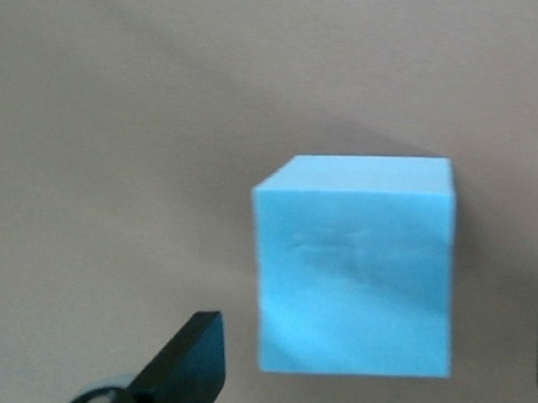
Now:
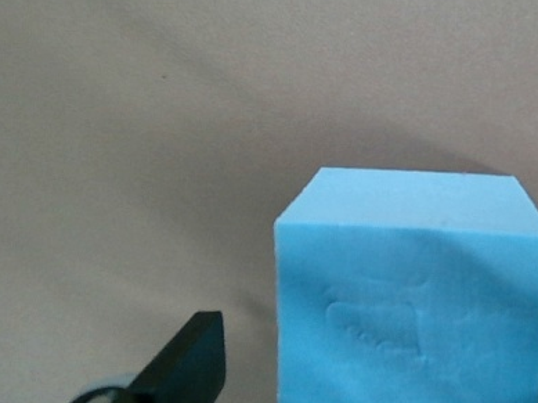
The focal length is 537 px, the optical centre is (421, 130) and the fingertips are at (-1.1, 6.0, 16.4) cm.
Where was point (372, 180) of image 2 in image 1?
[335, 164]
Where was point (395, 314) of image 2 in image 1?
[343, 253]
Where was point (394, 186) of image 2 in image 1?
[351, 167]
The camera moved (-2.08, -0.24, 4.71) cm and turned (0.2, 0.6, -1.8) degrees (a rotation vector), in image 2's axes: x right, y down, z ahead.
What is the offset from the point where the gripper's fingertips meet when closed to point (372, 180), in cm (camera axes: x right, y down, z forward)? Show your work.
Match in image 1: (335, 164)
Lens distortion: small
Without the rotation = (335, 164) rotated by (-0.2, -0.6, 1.8) degrees = (328, 163)
Disparity in x = 328 − 372 = -44 px
Pixels from centre = 328 − 421 = -93 px
Depth = (focal length × move right − pixels from centre × move ahead) / disparity = (537 × (-2.08) − (-93) × 4.71) / (-44) = (-1116.96 − (-438.03)) / (-44) = -678.93 / (-44) = 15.4 cm
Right of the camera = (x − centre x) × depth / focal length = (372 − 421) × 15.4 / 537 = -1.4 cm
Down from the camera = (y − centre y) × depth / focal length = (180 − 130) × 15.4 / 537 = 1.4 cm
From the fingertips = (right, down, depth) − fingertips = (-1.4, 1.4, 15.4) − (-1.1, 6.0, 16.4) = (-0.3, -4.6, -1.0) cm
Between the fingers? no
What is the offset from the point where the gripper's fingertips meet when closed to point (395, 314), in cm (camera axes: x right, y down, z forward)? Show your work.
Match in image 1: (343, 253)
Lens distortion: small
Without the rotation = (343, 253) rotated by (-0.2, -0.6, 1.8) degrees = (333, 253)
Disparity in x = 333 − 395 = -62 px
Pixels from centre = 333 − 421 = -88 px
Depth = (focal length × move right − pixels from centre × move ahead) / disparity = (537 × (-2.08) − (-88) × 4.71) / (-62) = (-1116.96 − (-414.48)) / (-62) = -702.48 / (-62) = 11.3 cm
Right of the camera = (x − centre x) × depth / focal length = (395 − 421) × 11.3 / 537 = -0.5 cm
Down from the camera = (y − centre y) × depth / focal length = (314 − 130) × 11.3 / 537 = 3.9 cm
From the fingertips = (right, down, depth) − fingertips = (-0.5, 3.9, 11.3) − (-1.1, 6.0, 16.4) = (0.6, -2.1, -5.1) cm
Between the fingers? no
